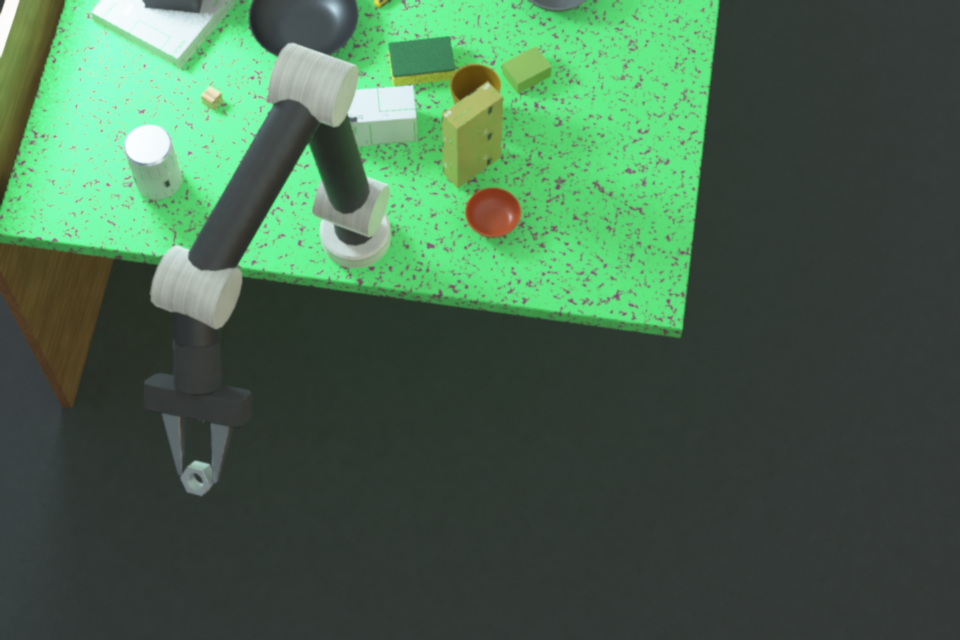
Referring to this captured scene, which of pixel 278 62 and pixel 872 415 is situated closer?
pixel 278 62

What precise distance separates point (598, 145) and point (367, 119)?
372 millimetres

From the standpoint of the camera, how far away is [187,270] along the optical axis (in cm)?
221.3

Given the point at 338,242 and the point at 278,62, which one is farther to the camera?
the point at 338,242

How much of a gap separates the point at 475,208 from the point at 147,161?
50.7cm

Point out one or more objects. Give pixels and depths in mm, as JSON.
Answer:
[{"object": "nut", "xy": [193, 483], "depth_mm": 2350}, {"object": "sponge", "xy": [421, 60], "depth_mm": 2806}]

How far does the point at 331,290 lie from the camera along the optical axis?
11.197 feet

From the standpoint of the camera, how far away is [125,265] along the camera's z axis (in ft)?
11.265

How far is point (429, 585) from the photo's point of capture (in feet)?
10.342

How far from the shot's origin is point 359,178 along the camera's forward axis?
2.465 metres

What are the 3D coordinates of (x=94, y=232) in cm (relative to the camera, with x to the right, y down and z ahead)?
(-59.9, -13.6, 269.9)

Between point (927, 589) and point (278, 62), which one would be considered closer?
point (278, 62)

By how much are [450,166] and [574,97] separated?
10.21 inches

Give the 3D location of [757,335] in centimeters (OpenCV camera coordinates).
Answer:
(53.9, 3.0, 337.7)

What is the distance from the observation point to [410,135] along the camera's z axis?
2.756m

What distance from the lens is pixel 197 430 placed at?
328.1 cm

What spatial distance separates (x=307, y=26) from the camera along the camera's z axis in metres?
2.866

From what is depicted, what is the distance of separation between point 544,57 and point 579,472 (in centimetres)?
83.8
